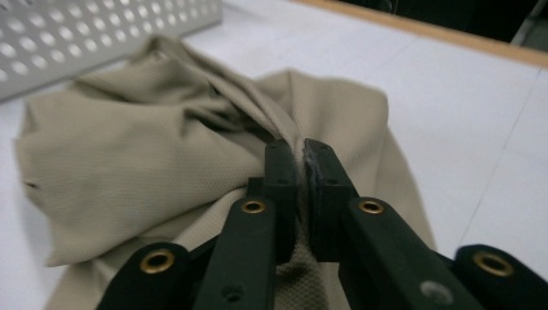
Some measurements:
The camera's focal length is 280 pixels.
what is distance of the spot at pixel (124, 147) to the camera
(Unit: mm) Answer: Approx. 122 mm.
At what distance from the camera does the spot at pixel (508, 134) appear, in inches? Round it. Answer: Approx. 8 in.
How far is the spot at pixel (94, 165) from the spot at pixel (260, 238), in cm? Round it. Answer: Approx. 9 cm.
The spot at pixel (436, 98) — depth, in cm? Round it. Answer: Approx. 24 cm.
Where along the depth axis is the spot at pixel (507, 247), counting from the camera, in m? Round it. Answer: Approx. 0.14 m.
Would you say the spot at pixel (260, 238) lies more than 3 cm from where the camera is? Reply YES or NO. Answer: YES.
